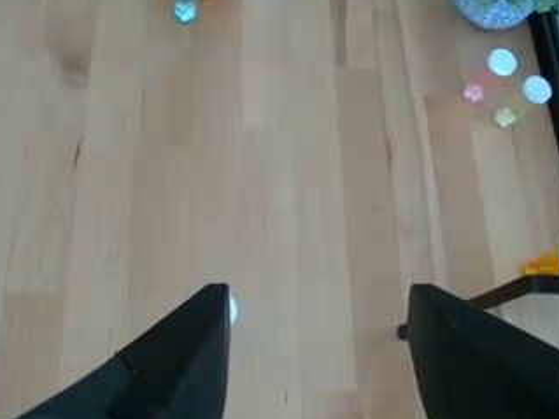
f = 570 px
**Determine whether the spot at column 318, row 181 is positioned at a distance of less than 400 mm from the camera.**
No

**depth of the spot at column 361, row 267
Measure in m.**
About 0.51 m

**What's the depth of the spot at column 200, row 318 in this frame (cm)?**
About 9 cm

